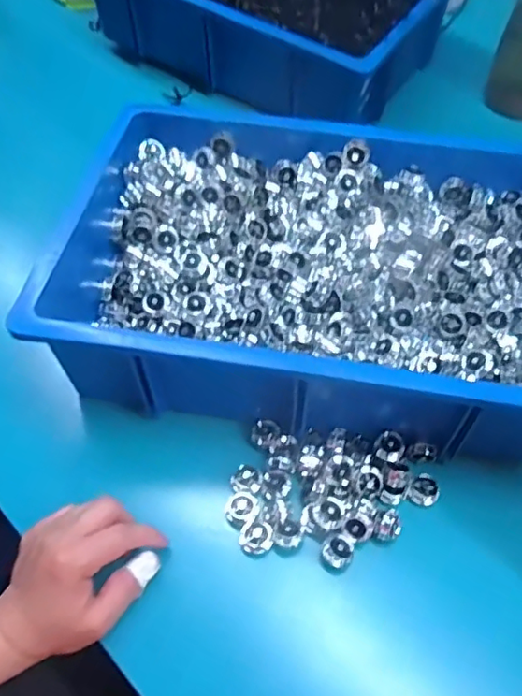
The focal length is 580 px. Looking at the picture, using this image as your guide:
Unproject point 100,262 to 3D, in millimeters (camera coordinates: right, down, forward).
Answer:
(-156, -82, 581)

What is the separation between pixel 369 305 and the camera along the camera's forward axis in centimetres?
51.6

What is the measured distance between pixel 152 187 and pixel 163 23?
378mm

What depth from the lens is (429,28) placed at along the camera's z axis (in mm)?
821

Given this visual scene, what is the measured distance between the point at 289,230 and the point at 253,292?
0.310 ft

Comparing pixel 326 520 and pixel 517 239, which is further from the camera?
pixel 517 239

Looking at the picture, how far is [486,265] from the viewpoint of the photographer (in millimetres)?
535

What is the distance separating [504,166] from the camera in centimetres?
59.4

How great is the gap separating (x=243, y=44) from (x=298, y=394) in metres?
0.505

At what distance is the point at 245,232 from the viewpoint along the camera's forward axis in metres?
0.591

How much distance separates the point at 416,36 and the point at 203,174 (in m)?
0.390

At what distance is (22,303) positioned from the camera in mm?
455

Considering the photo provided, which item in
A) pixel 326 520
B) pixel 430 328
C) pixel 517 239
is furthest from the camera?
pixel 517 239

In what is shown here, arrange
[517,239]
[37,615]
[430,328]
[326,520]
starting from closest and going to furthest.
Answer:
[37,615] < [326,520] < [430,328] < [517,239]

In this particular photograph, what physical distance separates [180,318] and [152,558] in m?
0.224

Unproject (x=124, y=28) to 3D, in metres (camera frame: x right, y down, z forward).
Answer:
(-0.193, -0.451, 0.879)

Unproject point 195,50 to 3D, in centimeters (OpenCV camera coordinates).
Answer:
(-8.7, -40.1, 83.2)

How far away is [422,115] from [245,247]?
1.994 ft

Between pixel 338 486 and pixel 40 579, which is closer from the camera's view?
pixel 40 579

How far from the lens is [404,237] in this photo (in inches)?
21.91

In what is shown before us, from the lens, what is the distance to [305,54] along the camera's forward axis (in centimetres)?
72.3

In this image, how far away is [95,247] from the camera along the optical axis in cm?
57.8

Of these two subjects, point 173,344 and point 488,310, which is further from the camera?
point 488,310
